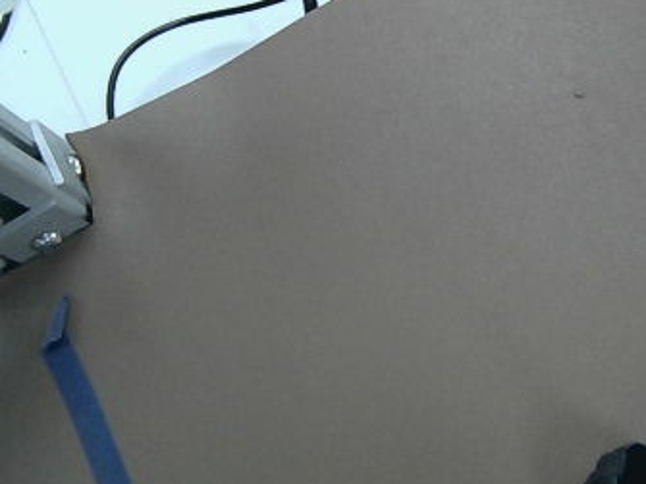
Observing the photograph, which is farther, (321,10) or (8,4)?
(8,4)

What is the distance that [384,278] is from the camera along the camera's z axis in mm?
278

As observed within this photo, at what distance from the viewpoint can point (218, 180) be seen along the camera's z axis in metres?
0.300

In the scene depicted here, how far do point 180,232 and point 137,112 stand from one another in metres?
0.048

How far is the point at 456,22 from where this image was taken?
0.974 ft

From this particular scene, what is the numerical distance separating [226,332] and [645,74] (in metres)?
0.156

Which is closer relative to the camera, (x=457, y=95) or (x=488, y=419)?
(x=488, y=419)

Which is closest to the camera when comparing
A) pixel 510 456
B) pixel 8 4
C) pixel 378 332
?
pixel 510 456

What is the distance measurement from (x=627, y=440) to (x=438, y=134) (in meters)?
0.111

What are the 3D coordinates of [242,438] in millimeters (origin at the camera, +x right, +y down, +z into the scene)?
(-24, 59, 274)

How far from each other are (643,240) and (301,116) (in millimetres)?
118

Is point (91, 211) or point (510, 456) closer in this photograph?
point (510, 456)

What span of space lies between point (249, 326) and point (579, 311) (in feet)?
0.333

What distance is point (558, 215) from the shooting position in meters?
0.270

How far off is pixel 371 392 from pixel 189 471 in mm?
59

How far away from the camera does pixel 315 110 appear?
299 mm

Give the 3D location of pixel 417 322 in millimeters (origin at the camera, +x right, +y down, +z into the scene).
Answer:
(29, 25, 271)

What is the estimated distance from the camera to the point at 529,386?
10.13 inches

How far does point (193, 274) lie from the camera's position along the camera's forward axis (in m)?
0.293

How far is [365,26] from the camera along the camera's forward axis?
0.305 m

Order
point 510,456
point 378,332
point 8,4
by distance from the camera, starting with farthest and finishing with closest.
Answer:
point 8,4, point 378,332, point 510,456

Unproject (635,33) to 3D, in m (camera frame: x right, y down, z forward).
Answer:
(0.101, -0.068, 0.280)

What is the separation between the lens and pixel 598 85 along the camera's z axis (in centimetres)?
27.8
